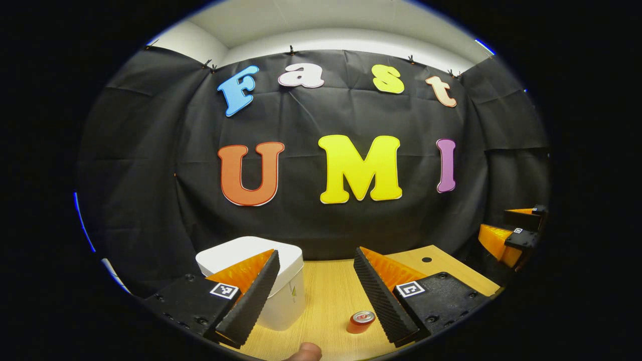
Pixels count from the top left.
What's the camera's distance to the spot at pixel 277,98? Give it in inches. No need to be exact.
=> 24 inches
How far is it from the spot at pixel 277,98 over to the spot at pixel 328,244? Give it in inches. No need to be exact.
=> 30 inches
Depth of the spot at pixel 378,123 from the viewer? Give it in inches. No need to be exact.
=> 24 inches
